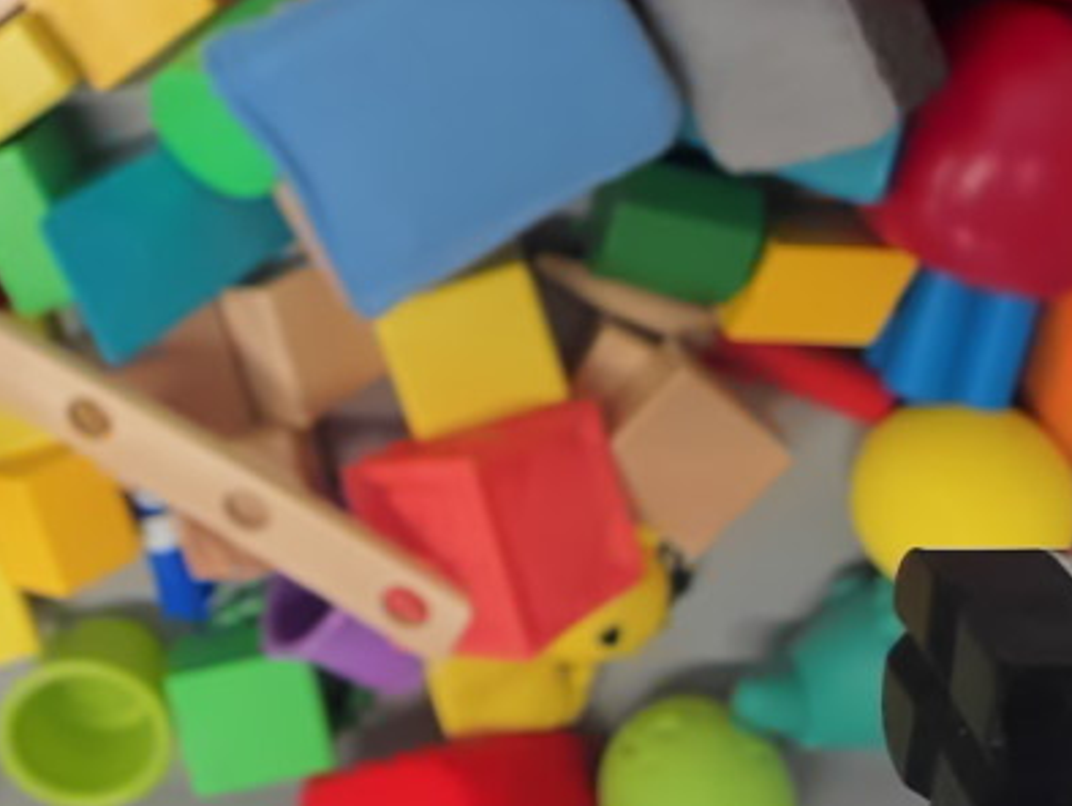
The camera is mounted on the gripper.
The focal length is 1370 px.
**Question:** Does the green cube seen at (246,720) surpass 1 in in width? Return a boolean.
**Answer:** True

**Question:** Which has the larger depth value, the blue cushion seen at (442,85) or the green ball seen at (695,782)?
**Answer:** green ball

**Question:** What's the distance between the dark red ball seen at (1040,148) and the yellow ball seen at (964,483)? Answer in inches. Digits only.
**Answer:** 4.1

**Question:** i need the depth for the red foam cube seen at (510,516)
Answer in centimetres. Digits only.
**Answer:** 36.9

